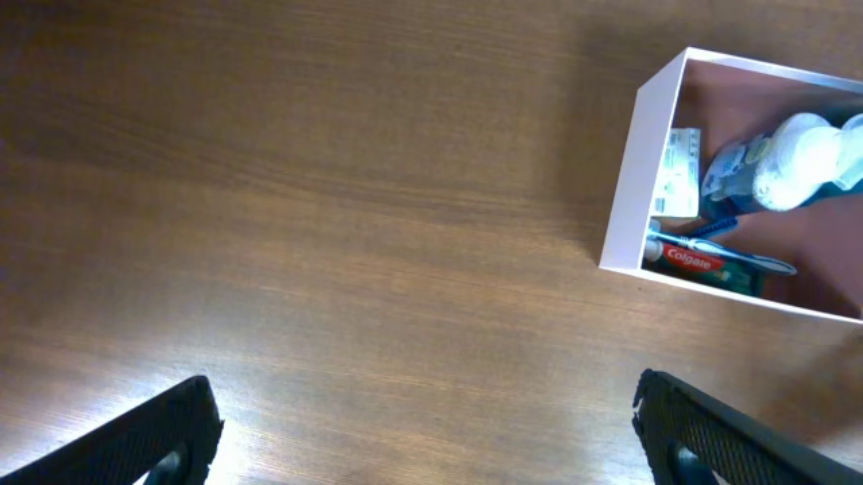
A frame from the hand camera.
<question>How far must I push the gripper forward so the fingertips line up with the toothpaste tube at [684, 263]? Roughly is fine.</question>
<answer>The toothpaste tube at [684, 263] is 31cm ahead.</answer>
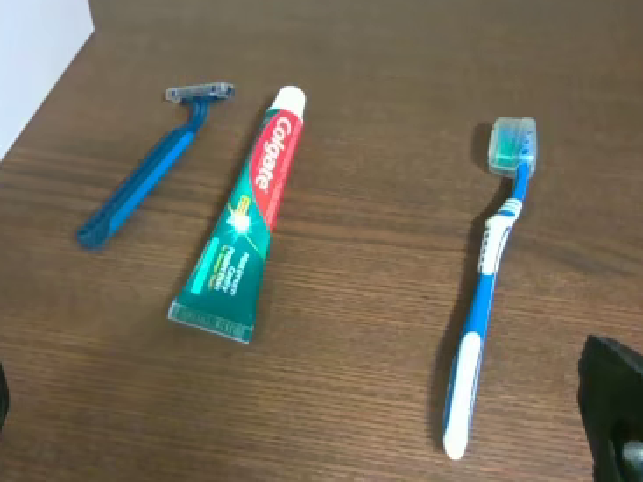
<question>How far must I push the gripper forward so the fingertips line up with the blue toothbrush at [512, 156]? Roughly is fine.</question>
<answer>The blue toothbrush at [512, 156] is 21cm ahead.</answer>
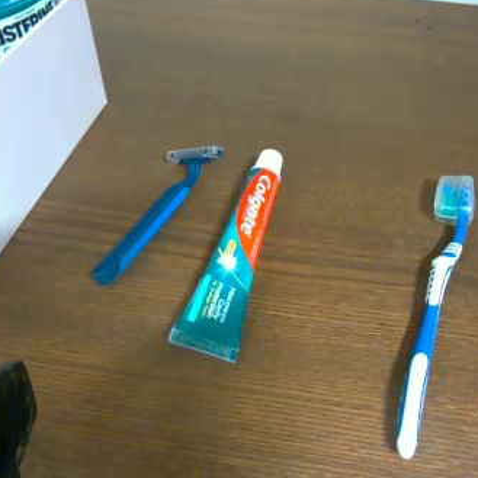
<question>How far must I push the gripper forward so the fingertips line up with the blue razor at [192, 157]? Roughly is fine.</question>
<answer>The blue razor at [192, 157] is 25cm ahead.</answer>
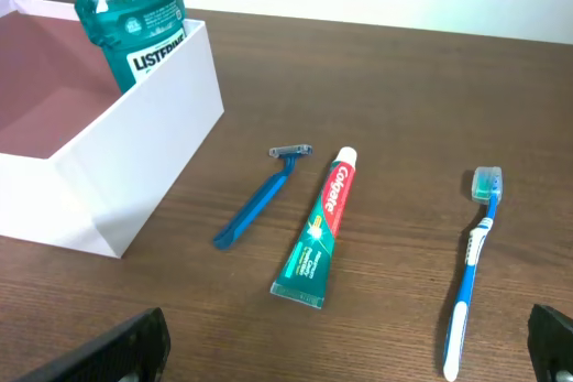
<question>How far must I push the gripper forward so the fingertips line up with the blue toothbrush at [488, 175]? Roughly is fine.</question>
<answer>The blue toothbrush at [488, 175] is 22cm ahead.</answer>
